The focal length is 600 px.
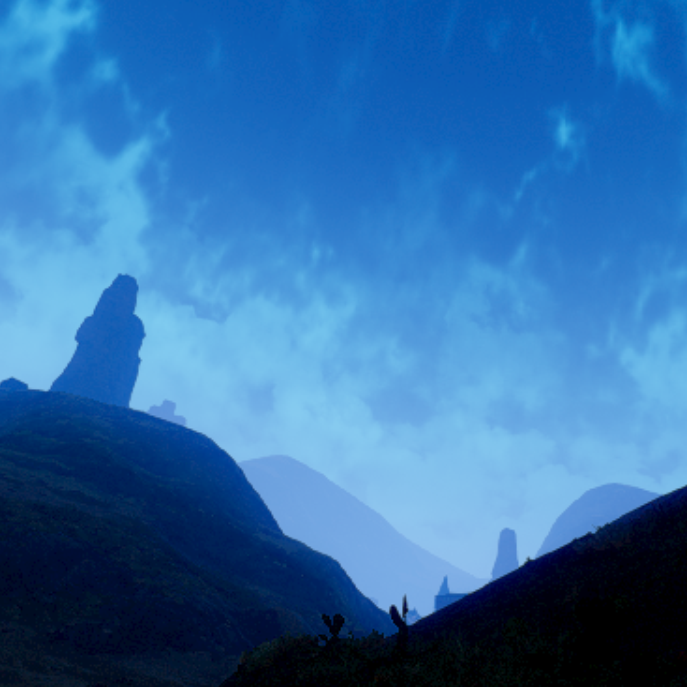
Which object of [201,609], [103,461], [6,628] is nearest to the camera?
[6,628]

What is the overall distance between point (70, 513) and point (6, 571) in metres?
8.57

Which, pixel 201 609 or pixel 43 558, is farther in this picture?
pixel 201 609

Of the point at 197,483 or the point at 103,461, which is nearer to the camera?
the point at 103,461

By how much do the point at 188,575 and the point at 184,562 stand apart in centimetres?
390

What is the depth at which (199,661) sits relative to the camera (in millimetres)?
28909

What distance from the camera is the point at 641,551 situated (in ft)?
25.9

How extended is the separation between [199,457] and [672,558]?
7173cm

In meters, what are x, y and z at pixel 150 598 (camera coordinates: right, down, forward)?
(-10.14, 13.39, 31.57)

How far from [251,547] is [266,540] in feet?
13.3

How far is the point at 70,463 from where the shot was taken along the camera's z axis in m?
56.3

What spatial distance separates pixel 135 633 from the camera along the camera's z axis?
92.8 feet

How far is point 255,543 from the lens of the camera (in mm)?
60680

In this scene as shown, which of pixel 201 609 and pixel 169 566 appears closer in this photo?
pixel 201 609

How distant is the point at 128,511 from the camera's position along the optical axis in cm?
4978

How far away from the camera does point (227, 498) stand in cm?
6819

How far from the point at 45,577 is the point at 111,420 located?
167 ft

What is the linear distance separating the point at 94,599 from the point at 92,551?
17.0 ft

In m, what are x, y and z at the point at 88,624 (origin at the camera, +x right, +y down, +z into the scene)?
(-11.10, 12.24, 26.22)

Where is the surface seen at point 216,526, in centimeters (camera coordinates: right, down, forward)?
(-1258, 1812, 5921)

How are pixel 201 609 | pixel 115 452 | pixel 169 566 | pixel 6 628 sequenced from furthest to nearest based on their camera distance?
pixel 115 452 → pixel 169 566 → pixel 201 609 → pixel 6 628

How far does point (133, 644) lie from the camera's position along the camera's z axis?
27521 millimetres

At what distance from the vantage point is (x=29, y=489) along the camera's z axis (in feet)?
138
